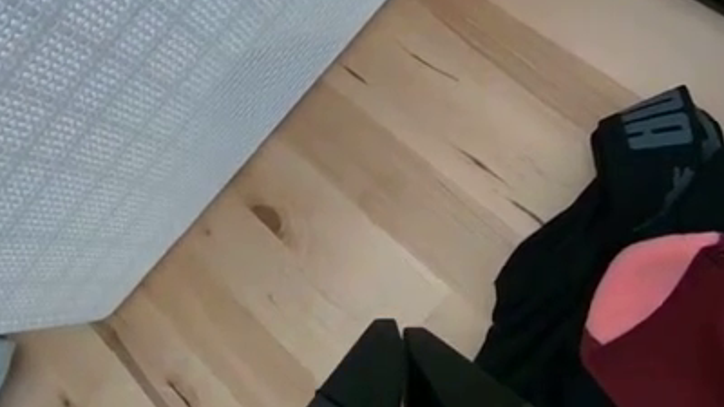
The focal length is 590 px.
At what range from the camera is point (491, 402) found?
0.073 m

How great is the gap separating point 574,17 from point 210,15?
0.184 metres

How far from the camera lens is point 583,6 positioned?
31.0cm

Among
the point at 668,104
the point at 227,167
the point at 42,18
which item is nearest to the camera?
the point at 42,18

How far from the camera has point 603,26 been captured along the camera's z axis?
12.00 inches

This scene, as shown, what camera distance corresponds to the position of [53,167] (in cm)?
23.5

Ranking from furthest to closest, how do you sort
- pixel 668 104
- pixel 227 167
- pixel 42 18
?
pixel 227 167 → pixel 668 104 → pixel 42 18

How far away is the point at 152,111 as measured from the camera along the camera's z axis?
0.843 feet

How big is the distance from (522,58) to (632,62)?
0.053 m

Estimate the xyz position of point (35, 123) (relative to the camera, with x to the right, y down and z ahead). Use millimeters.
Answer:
(-120, -29, 213)

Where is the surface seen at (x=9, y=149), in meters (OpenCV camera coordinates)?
(-0.129, -0.020, 0.212)

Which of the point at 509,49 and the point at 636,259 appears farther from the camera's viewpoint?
the point at 509,49

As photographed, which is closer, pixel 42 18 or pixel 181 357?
pixel 42 18

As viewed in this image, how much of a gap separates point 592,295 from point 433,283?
3.29 inches

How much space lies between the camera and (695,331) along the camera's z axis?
22.5 centimetres

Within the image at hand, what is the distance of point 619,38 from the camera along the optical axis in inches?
11.84

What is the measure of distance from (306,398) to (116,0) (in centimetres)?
21.9

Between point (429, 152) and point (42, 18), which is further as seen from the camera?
point (429, 152)

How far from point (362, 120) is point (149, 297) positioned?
0.576 ft

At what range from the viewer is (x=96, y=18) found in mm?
202

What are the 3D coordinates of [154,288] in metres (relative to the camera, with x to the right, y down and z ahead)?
(-0.132, 0.055, 0.367)

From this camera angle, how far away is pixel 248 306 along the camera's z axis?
0.342 meters

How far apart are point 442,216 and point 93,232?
0.584 ft
